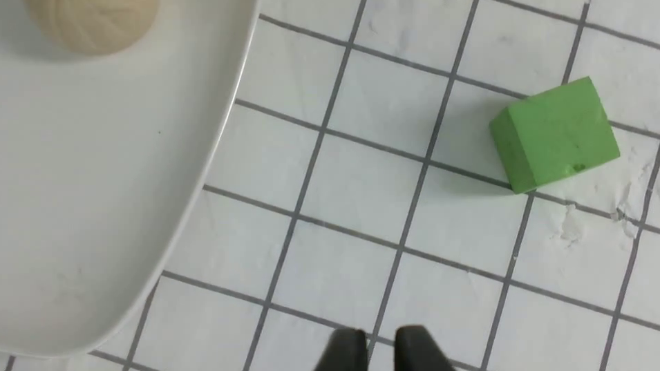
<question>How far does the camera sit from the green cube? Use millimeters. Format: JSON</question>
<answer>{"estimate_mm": 246}</answer>
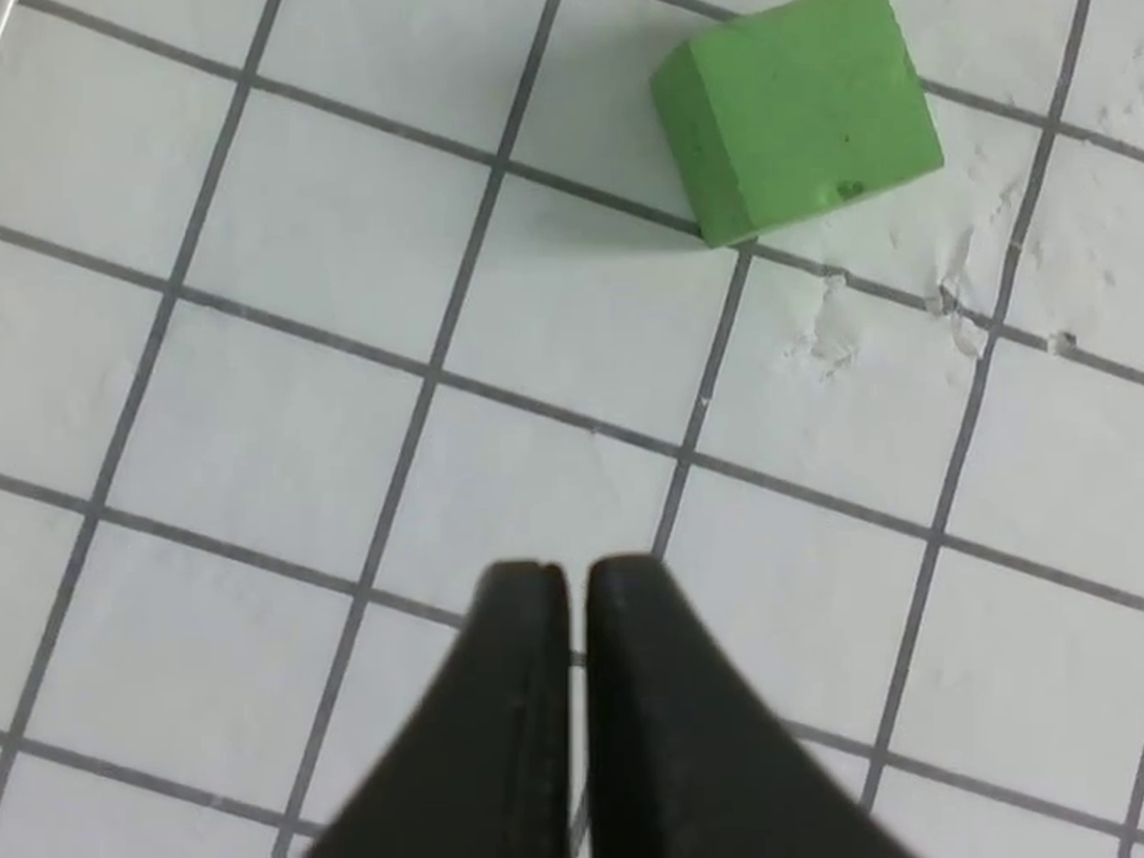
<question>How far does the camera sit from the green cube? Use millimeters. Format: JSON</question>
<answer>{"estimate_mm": 251}</answer>
